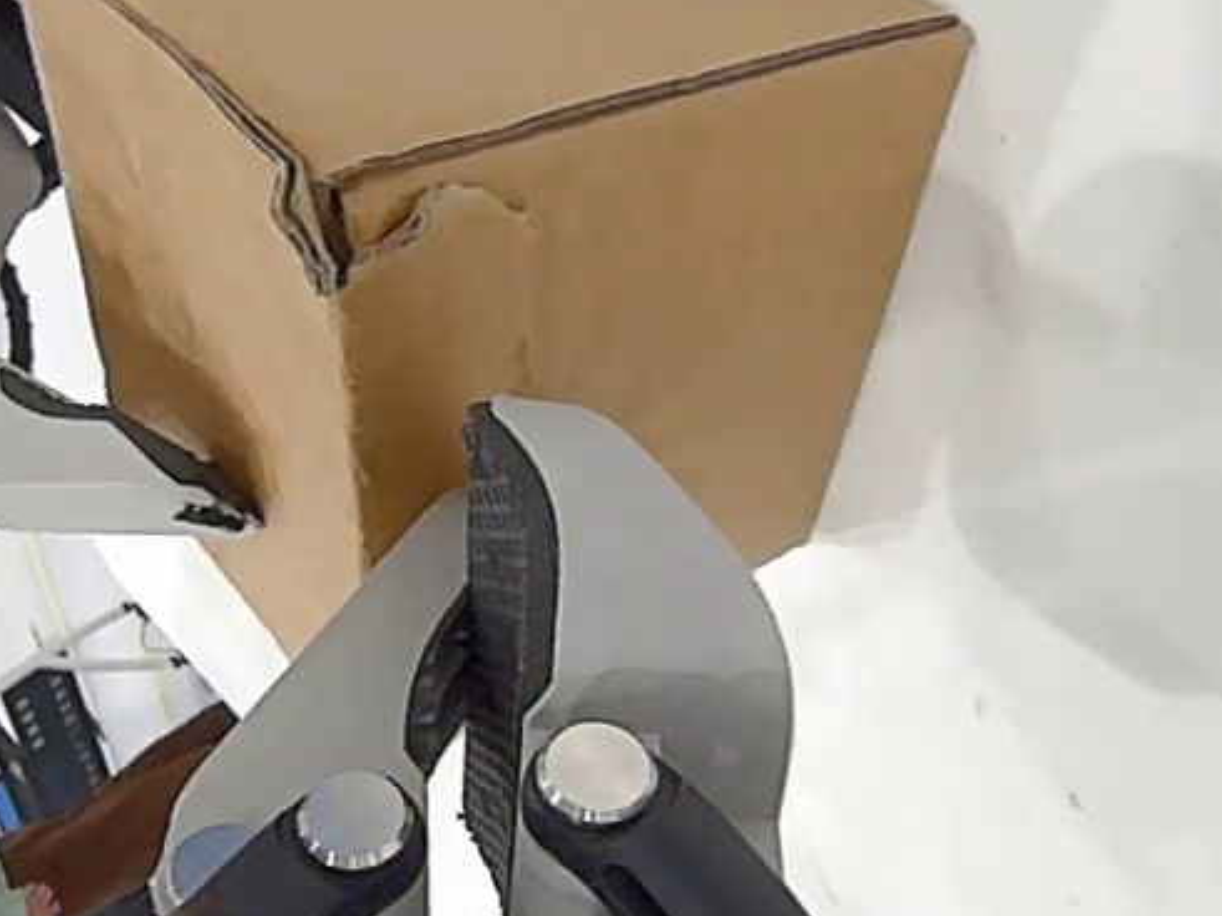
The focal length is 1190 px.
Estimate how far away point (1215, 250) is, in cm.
11.6
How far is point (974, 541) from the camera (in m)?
0.157
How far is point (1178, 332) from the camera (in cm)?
12.2
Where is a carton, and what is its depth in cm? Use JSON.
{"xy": [528, 195], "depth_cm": 11.2}
